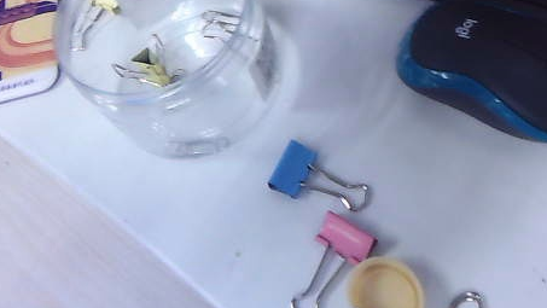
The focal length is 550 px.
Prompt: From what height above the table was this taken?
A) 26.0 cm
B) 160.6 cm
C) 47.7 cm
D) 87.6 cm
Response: A) 26.0 cm

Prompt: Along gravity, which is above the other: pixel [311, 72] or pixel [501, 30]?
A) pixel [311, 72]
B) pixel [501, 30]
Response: B) pixel [501, 30]

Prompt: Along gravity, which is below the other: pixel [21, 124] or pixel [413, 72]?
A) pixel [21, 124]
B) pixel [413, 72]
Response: A) pixel [21, 124]

